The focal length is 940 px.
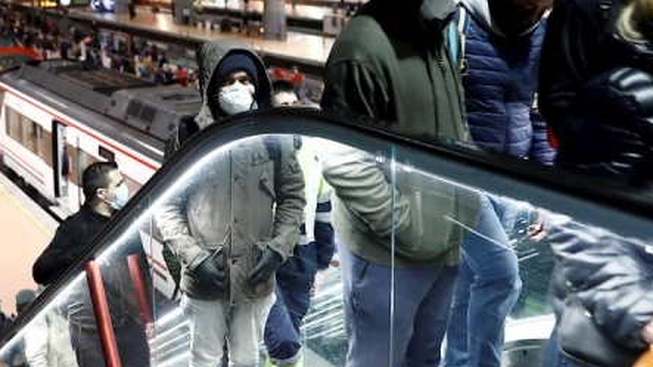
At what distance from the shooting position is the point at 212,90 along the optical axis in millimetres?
4685

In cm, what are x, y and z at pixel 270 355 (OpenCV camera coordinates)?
(-22, 67, 363)

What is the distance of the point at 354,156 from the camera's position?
2.93 metres

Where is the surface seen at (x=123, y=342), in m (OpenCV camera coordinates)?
(-1.00, 0.79, 4.56)

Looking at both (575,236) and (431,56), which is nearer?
(575,236)

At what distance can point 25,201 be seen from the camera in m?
18.3

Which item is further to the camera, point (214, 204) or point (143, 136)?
point (143, 136)

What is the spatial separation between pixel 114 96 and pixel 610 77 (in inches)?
492

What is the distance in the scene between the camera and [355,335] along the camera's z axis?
3.15 metres

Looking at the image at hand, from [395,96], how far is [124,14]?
5694 centimetres

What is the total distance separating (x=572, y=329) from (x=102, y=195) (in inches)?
156

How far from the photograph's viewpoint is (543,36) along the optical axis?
4534 mm

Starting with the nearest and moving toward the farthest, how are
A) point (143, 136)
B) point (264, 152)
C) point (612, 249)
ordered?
point (612, 249), point (264, 152), point (143, 136)

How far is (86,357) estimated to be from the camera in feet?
16.0

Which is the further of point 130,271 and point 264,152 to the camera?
point 130,271

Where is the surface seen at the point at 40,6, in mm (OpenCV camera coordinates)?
(-12167, -7546, 38992)

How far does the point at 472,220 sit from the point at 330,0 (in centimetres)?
5554

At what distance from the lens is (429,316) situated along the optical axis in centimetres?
302

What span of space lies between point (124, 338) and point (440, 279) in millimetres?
2155

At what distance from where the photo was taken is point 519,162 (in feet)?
7.59

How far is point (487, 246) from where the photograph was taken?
267cm

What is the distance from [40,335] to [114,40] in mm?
37253

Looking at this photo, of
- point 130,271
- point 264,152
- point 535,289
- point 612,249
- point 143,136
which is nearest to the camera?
point 612,249
